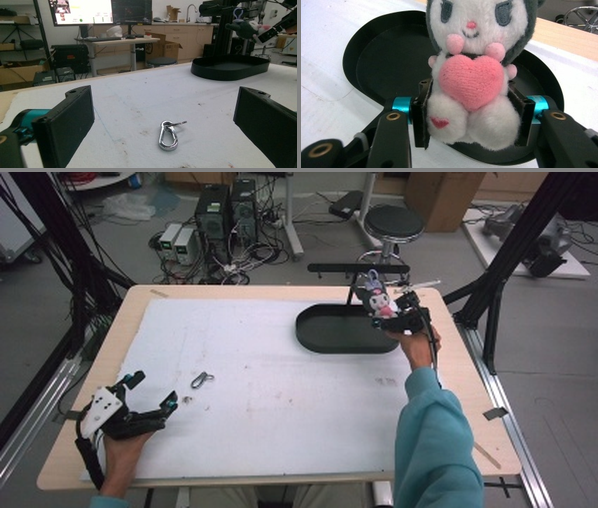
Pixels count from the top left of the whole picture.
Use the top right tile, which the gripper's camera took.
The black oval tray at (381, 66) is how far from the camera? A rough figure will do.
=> The black oval tray at (381, 66) sits about 0.24 meters away.
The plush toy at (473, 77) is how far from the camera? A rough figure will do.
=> The plush toy at (473, 77) sits about 0.07 meters away.
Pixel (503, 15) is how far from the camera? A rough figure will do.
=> Pixel (503, 15) sits about 0.07 meters away.
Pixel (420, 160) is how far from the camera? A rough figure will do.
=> Pixel (420, 160) sits about 0.17 meters away.
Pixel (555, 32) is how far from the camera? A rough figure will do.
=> Pixel (555, 32) sits about 0.28 meters away.
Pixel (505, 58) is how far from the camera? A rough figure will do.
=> Pixel (505, 58) sits about 0.09 meters away.
